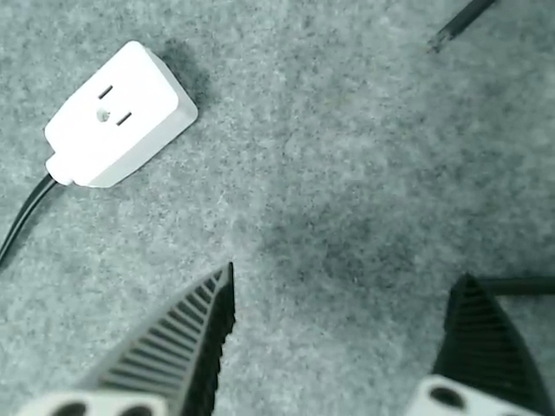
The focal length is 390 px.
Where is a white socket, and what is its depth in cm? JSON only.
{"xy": [117, 113], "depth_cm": 10.9}
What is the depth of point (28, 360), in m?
0.135
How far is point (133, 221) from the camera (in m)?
0.127
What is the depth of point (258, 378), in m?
0.123
